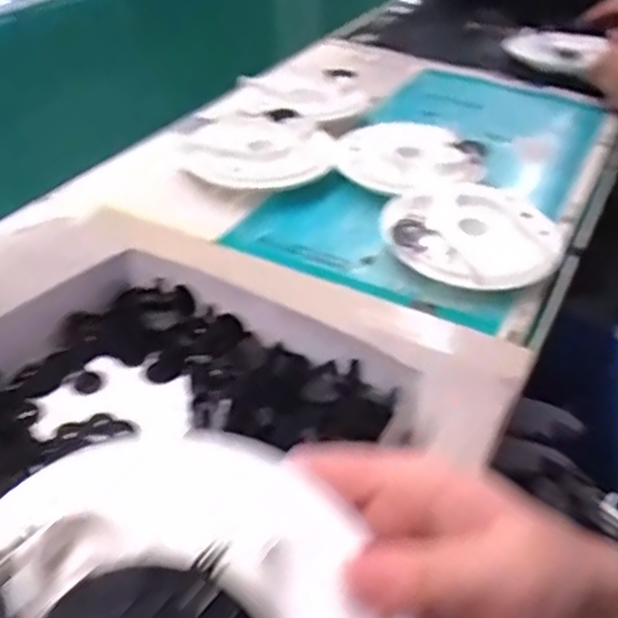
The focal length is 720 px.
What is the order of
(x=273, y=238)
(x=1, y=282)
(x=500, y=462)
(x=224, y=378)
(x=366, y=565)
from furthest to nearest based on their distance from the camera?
1. (x=500, y=462)
2. (x=273, y=238)
3. (x=1, y=282)
4. (x=224, y=378)
5. (x=366, y=565)

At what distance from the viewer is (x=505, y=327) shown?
18.42 inches

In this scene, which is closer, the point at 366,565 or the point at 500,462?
the point at 366,565

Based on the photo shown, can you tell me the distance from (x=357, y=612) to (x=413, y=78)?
28.44 inches

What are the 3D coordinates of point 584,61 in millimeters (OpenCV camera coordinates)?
(307, -275, 806)

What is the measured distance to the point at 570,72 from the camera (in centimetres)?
80.9

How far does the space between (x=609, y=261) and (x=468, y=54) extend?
46.3 centimetres

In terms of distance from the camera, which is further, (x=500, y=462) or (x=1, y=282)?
(x=500, y=462)

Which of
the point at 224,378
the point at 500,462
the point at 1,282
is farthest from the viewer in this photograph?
the point at 500,462

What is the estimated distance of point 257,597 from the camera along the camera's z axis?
18.3 cm

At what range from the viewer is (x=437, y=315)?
1.558 ft

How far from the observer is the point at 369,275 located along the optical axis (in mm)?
508

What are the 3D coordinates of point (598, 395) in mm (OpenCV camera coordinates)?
(318, 95, 776)

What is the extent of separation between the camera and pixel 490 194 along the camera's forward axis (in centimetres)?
54.4

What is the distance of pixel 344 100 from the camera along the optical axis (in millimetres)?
676

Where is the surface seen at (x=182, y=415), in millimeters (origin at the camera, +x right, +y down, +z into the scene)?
(-68, 57, 386)

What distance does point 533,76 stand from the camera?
82.2 centimetres

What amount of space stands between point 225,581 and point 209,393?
221 mm

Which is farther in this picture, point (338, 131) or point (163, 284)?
point (338, 131)

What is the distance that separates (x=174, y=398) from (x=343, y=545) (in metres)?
0.222

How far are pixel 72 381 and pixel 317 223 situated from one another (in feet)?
0.752

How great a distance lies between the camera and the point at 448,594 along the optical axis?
18.7 centimetres

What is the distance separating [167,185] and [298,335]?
0.225 metres
